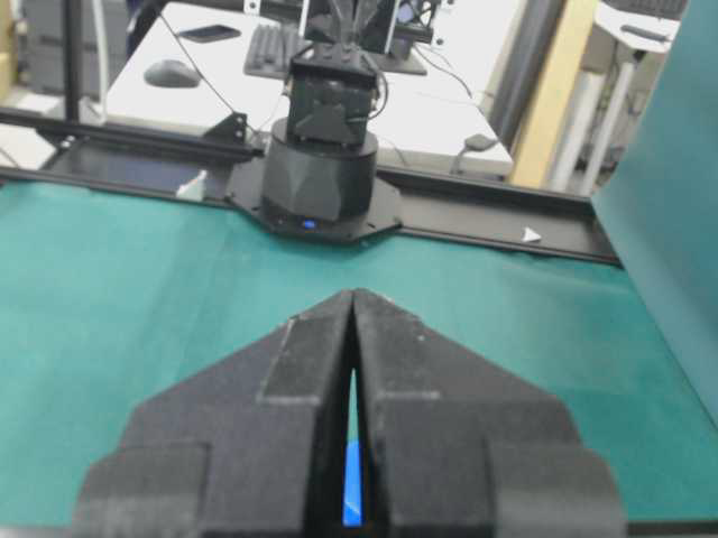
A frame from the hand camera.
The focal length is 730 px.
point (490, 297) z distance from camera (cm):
62.9
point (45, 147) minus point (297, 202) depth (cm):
15.3
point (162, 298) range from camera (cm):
55.3
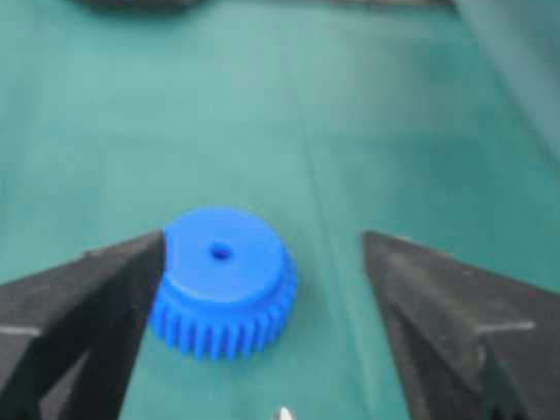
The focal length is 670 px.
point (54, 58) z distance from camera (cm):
55.1
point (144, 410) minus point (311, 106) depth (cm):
-19.9
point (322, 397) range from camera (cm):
34.9
